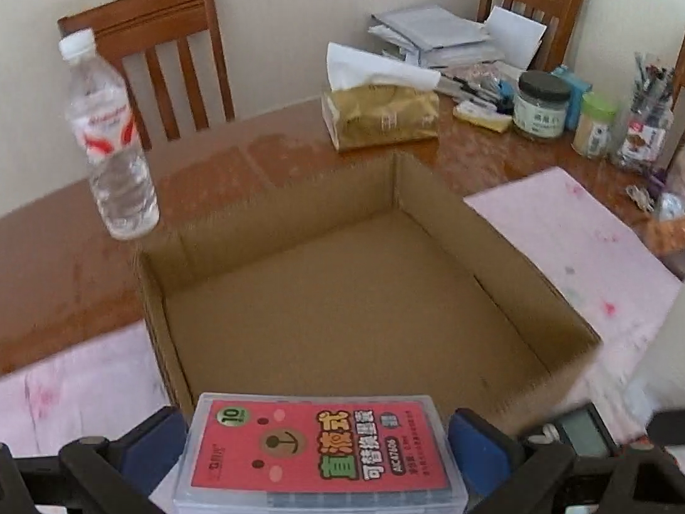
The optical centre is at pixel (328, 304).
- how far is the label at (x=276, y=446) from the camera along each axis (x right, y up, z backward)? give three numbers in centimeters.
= (-1.3, -4.4, -13.9)
